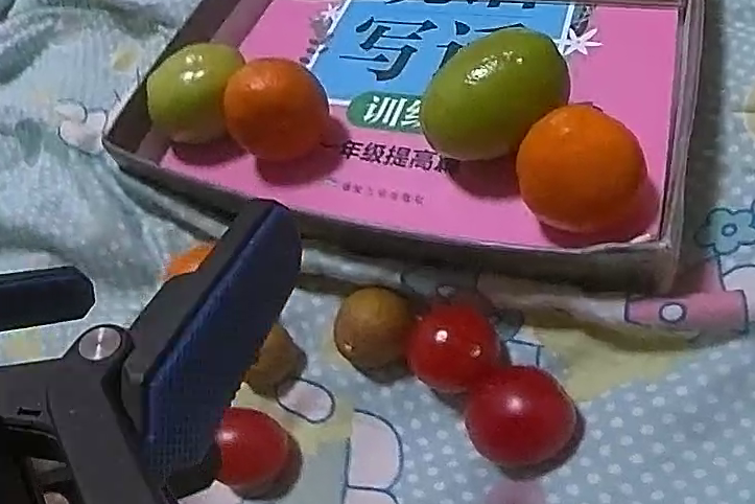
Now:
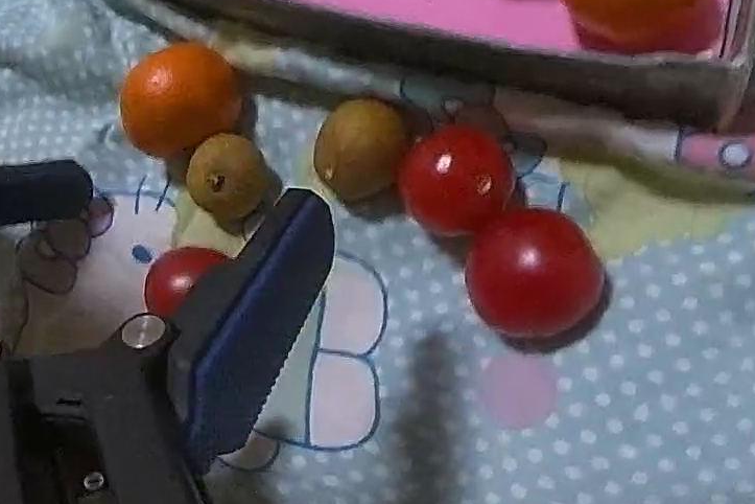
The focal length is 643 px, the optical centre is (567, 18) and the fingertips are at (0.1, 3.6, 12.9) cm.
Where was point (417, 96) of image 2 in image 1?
[415, 284]
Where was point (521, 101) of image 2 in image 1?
[500, 284]
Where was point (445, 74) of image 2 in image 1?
[437, 266]
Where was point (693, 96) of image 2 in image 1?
[637, 272]
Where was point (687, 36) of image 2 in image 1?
[627, 224]
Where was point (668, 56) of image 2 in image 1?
[609, 245]
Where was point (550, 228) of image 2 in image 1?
[531, 380]
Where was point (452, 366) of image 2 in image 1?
[460, 493]
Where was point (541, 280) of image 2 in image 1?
[526, 420]
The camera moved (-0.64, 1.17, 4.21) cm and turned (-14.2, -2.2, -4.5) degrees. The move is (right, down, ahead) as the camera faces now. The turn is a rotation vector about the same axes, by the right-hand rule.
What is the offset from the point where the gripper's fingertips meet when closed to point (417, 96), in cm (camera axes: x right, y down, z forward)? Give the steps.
In image 1: (415, 284)
Lens distortion: too large to triangulate
Estimated depth ≈ 15.9 cm
Right of the camera = (x - centre x) * depth / focal length = (417 - 567) * 15.9 / 643 = -3.7 cm
Down from the camera = (y - centre y) * depth / focal length = (96 - 18) * 15.9 / 643 = 1.9 cm
Offset = (right, down, depth) - fingertips = (-3.7, 1.9, 15.9) - (0.1, 3.6, 12.9) = (-3.8, -1.7, 3.0) cm
Would closing now pinch that exact spot? no
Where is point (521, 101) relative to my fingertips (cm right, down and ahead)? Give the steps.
In image 1: (500, 284)
Lens distortion: too large to triangulate
Estimated depth ≈ 15.5 cm
Right of the camera = (x - centre x) * depth / focal length = (521 - 567) * 15.5 / 643 = -1.1 cm
Down from the camera = (y - centre y) * depth / focal length = (101 - 18) * 15.5 / 643 = 2.0 cm
Offset = (right, down, depth) - fingertips = (-1.1, 2.0, 15.5) - (0.1, 3.6, 12.9) = (-1.2, -1.6, 2.6) cm
Would closing now pinch that exact spot? no
